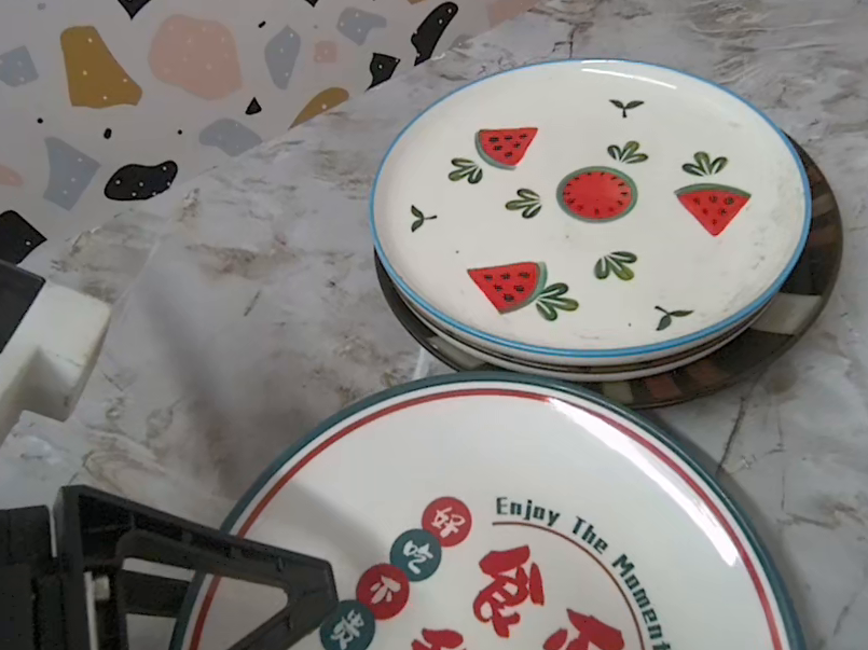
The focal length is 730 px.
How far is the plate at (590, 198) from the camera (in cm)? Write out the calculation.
Actual size: about 20.1 cm
Edges: (371, 213), (808, 213)
Apparent size = 808 - 371 = 437 px
Depth = focal length * actual size / apparent size = 730 * 20.1 / 437 = 33.6 cm
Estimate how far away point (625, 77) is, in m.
0.404
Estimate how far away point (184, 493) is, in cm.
31.3
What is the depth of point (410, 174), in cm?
37.2
